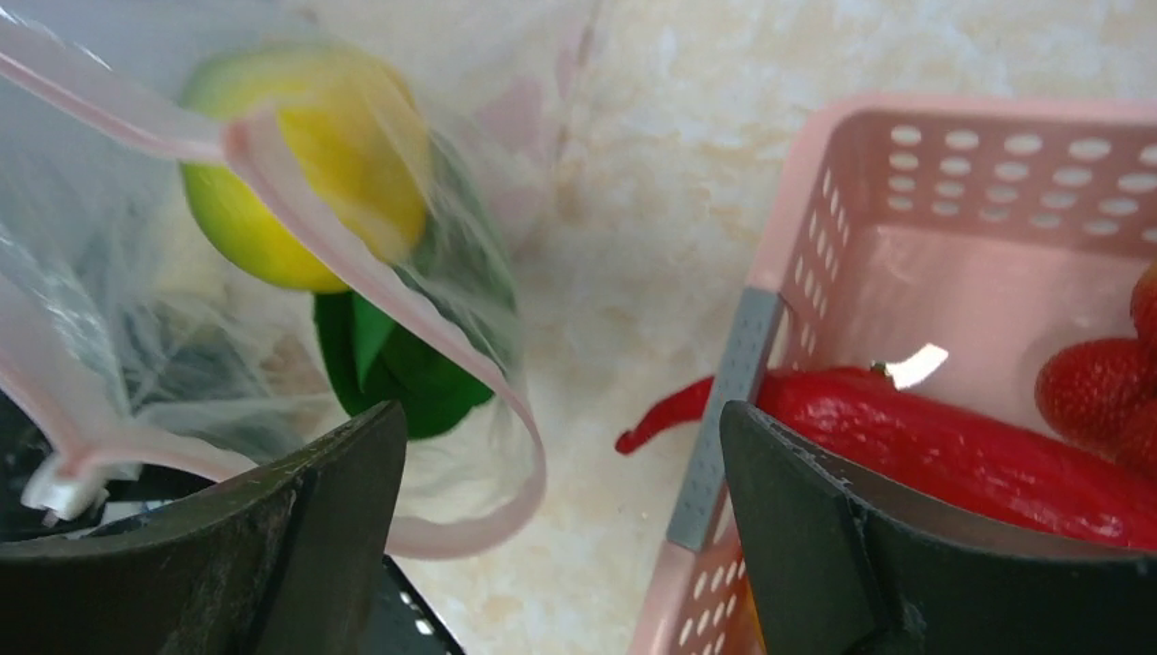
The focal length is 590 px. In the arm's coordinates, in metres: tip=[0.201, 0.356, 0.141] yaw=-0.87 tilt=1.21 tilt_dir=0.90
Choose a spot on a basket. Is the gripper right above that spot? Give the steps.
Basket: at (962, 231)
Spot straight below the gripper: (698, 455)
Gap right in the image ~ 0.111 m
Gap up in the image ~ 0.079 m
Image right, in the arm's axes = (cos(yaw), sin(yaw)) = (cos(-0.87), sin(-0.87)) = (0.645, -0.764)
Image up, in the arm's axes = (-sin(yaw), cos(yaw)) = (0.764, 0.645)
Move = gap right * image right + gap up * image up = 0.111 * (0.645, -0.764) + 0.079 * (0.764, 0.645) = (0.132, -0.034) m
New position = tip + move = (0.201, 0.356) + (0.132, -0.034) = (0.333, 0.322) m
Distance to move = sqrt(0.132**2 + (-0.034)**2) = 0.136 m
Lined up (within 0.02 m)? 0.136 >= 0.02, so no
